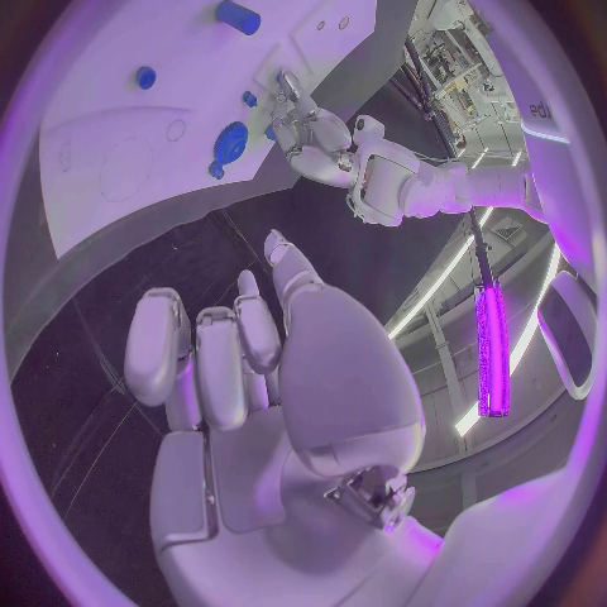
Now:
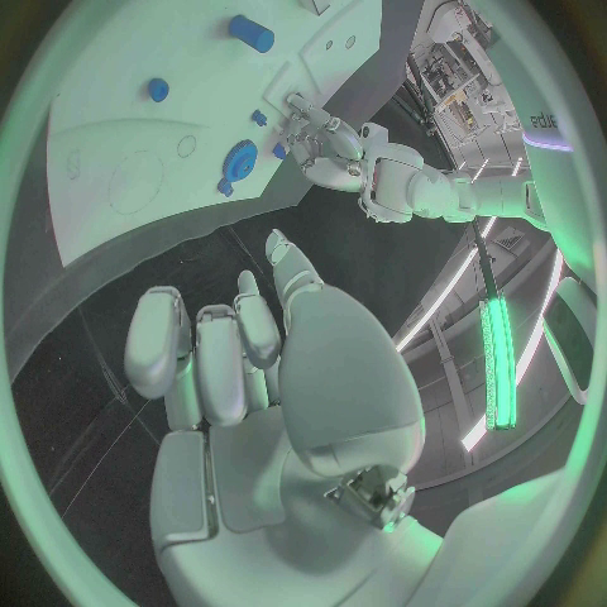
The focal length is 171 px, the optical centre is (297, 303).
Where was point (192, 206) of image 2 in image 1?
[183, 190]
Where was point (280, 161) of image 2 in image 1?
[272, 142]
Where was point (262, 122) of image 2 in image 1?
[252, 103]
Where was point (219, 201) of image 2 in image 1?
[210, 185]
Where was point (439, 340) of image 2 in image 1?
[434, 326]
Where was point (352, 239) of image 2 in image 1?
[347, 223]
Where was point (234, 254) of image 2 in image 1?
[228, 239]
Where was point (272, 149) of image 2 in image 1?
[264, 131]
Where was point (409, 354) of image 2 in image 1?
[404, 339]
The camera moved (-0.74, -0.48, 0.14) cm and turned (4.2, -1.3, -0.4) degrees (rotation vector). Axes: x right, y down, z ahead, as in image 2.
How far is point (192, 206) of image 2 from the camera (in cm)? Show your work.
In image 1: (183, 190)
Lens distortion: too large to triangulate
Estimated depth ≈ 22.3 cm
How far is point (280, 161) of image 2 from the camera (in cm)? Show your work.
In image 1: (272, 142)
Lens distortion: too large to triangulate
Estimated depth ≈ 33.8 cm
